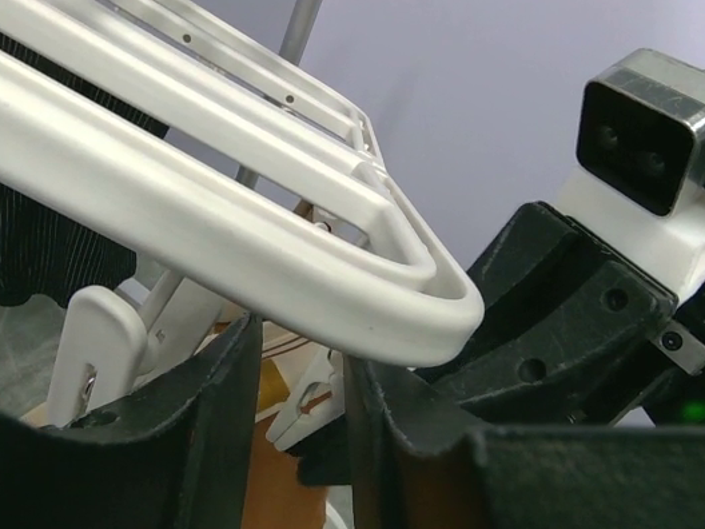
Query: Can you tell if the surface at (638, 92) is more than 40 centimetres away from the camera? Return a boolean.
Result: False
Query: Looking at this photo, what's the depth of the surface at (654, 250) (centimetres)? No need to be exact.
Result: 18 centimetres
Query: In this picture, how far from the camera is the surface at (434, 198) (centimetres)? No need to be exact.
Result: 79 centimetres
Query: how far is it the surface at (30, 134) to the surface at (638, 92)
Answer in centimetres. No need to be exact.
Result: 17 centimetres
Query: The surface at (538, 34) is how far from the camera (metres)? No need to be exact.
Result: 0.67 metres
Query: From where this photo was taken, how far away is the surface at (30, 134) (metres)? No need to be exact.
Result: 0.09 metres
